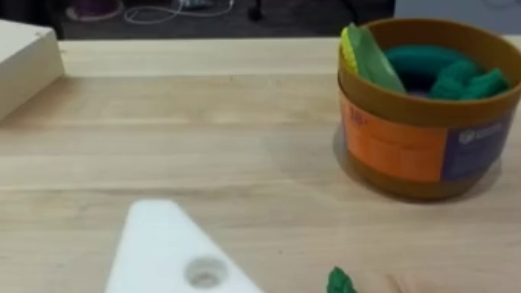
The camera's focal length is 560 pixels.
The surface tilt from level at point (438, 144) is 84 deg.
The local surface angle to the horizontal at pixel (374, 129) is 85 deg.
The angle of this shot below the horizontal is 36 deg.
